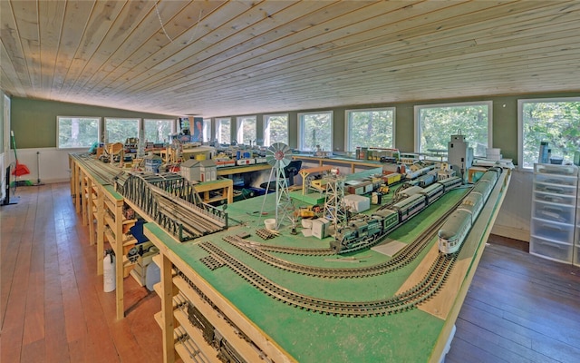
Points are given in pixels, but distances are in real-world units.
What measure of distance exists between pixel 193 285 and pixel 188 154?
314 centimetres

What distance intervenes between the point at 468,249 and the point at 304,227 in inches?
31.6

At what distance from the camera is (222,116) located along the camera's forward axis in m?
9.99

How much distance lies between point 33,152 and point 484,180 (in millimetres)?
11060

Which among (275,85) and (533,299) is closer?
(533,299)

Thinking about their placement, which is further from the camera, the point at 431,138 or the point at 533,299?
the point at 431,138

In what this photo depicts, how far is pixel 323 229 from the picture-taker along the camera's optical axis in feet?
4.72

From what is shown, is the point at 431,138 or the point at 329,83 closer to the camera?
the point at 329,83

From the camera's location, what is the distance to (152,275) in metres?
2.97

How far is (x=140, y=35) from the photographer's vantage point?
2383 millimetres

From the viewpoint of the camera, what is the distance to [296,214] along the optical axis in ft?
5.72

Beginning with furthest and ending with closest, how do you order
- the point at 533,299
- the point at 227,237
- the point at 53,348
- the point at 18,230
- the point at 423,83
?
the point at 18,230 → the point at 423,83 → the point at 533,299 → the point at 53,348 → the point at 227,237

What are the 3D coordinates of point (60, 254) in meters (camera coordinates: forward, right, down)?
(3.66, -3.12, 0.99)

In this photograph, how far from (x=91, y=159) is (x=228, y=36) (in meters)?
4.54

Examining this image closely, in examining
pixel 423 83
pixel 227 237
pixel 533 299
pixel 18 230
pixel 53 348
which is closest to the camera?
pixel 227 237

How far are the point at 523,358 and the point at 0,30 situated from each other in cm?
510

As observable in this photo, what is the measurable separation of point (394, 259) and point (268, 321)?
0.66 metres

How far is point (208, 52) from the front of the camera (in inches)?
108

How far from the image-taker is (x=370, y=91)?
4430mm

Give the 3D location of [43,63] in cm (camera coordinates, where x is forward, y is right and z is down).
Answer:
(354, -322, -154)

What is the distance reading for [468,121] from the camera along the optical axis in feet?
15.9

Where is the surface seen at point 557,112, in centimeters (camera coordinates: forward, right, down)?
(408, 405, -103)

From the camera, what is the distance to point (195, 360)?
141cm
